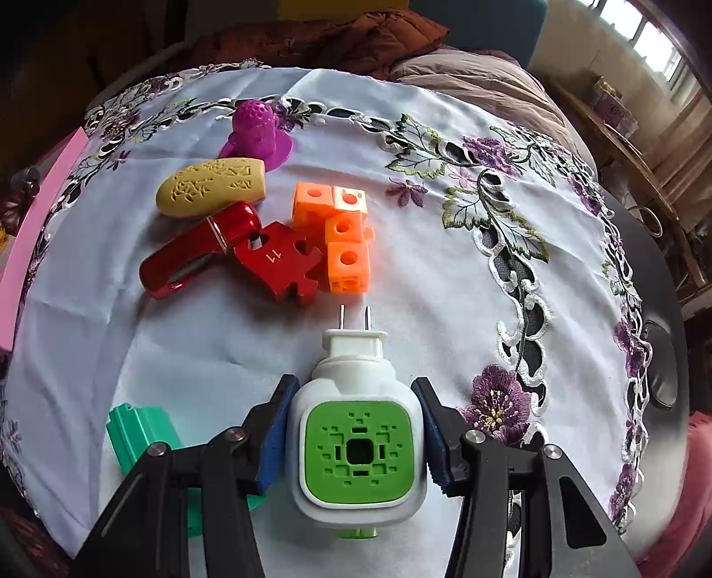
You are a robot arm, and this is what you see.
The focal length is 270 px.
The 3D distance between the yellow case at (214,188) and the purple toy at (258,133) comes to 0.06 meters.
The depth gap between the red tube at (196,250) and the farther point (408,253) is 0.04 meters.
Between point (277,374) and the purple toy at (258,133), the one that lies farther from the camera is the purple toy at (258,133).
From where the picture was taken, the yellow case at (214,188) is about 0.13 meters away.
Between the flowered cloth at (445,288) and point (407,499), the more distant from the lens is the flowered cloth at (445,288).
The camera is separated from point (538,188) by 0.20 meters.
